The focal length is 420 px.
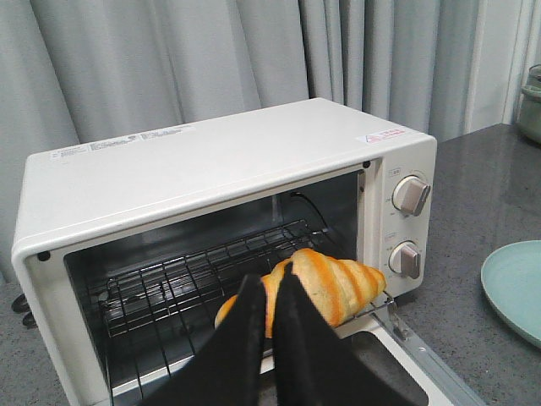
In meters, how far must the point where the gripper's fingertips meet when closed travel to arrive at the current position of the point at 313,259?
0.248

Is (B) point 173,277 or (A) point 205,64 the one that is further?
(A) point 205,64

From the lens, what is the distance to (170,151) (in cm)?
40.0

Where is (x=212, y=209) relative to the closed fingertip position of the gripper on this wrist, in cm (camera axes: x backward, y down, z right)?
(-20.0, -1.5, -4.4)

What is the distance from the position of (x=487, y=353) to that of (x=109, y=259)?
0.420m

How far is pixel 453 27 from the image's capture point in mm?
843

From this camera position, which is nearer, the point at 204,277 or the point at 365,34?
the point at 204,277

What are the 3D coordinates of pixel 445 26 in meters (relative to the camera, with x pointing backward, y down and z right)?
(-0.838, -0.318, 0.347)

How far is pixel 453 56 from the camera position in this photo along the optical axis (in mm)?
871

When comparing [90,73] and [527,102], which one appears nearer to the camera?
[90,73]

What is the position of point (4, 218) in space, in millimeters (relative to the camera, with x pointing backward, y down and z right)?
(-566, 44, -358)

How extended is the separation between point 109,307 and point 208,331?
0.111 meters

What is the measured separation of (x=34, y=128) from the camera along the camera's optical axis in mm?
520

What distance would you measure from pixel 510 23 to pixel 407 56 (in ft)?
0.843

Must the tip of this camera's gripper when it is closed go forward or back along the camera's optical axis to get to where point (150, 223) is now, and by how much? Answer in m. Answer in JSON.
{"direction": "forward", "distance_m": 0.181}

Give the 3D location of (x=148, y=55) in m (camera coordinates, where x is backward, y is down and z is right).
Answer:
(-0.577, -0.180, -0.169)

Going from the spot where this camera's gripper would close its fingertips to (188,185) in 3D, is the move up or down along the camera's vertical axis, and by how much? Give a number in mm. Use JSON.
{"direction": "up", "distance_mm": 33}

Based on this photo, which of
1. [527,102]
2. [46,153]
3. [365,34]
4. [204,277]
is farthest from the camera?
[527,102]

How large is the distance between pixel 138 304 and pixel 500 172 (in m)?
0.638

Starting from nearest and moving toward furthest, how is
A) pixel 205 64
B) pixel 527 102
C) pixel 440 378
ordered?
pixel 440 378
pixel 205 64
pixel 527 102

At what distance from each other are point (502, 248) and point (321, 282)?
29.0cm

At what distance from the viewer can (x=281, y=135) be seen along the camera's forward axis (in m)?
0.415

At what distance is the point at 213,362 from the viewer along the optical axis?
7.1 cm

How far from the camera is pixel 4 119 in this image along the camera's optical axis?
51.5 cm

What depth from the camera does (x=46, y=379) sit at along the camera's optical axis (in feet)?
1.380

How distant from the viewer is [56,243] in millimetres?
274

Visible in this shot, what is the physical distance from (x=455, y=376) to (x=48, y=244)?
0.328 metres
